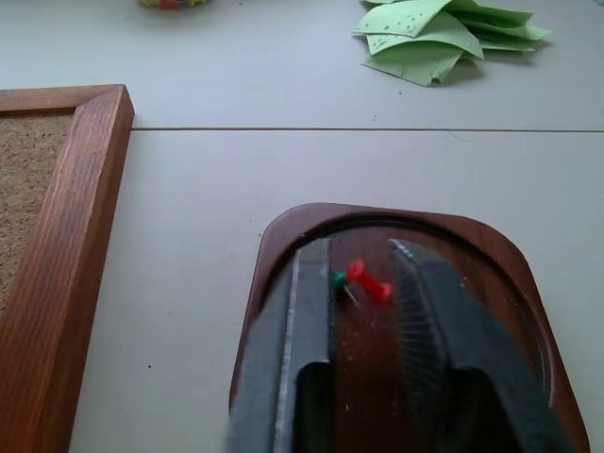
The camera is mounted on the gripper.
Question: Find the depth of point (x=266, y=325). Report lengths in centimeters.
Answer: 6.8 cm

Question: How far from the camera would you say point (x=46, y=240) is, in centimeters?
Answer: 14.2 cm

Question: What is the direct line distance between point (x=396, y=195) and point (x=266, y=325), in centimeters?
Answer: 13.1 cm

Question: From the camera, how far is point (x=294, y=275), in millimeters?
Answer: 77 mm

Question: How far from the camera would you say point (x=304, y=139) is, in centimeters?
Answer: 20.5 cm

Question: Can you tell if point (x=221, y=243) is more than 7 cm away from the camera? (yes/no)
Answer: Yes

